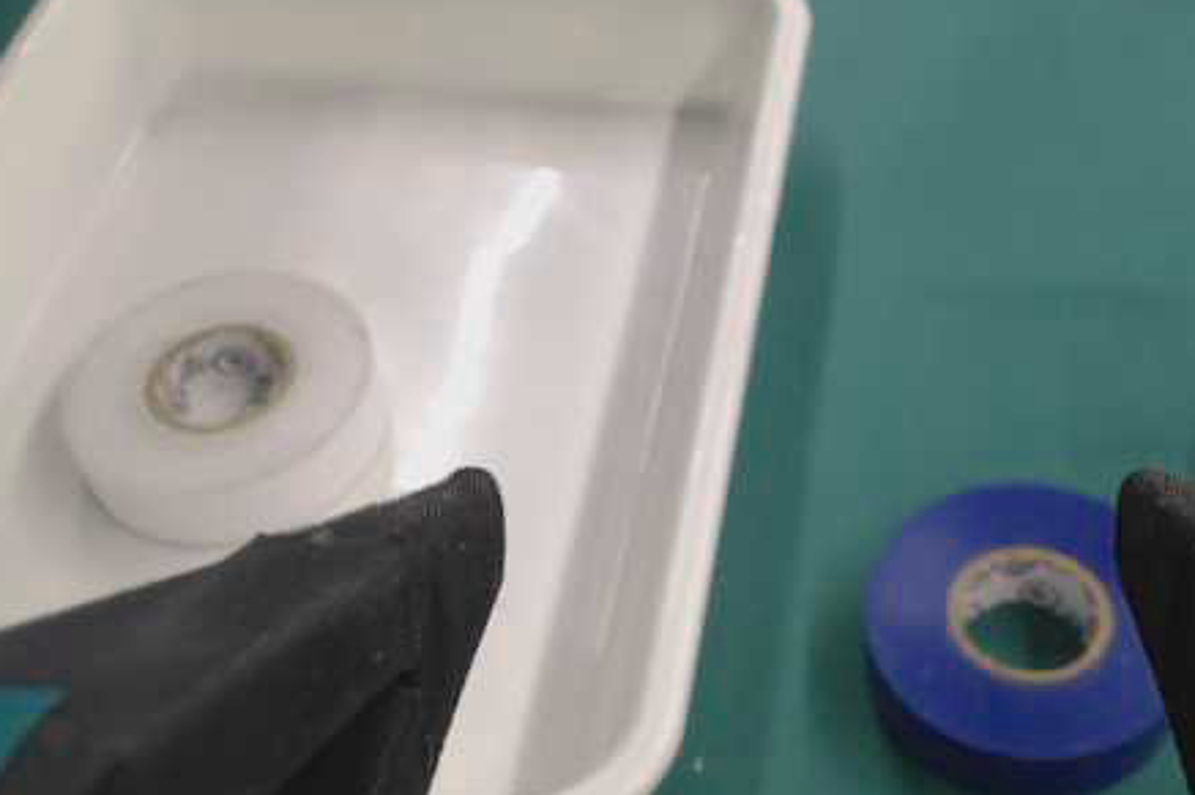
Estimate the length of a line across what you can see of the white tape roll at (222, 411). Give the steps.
True size: about 7.4 cm
Edges: (71, 451), (372, 369)
Size in pixels = sqrt((372 - 71)^2 + (451 - 369)^2) = 312 px
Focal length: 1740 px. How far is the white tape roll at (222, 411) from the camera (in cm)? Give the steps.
Depth = focal length * true size / size in pixels = 1740 * 7.4 / 312 = 41.3 cm
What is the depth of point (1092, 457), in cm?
44.4
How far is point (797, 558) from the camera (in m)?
0.425
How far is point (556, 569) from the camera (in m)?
0.423
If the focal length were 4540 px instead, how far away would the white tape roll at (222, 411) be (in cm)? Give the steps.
Depth = focal length * true size / size in pixels = 4540 * 7.4 / 312 = 107.7 cm
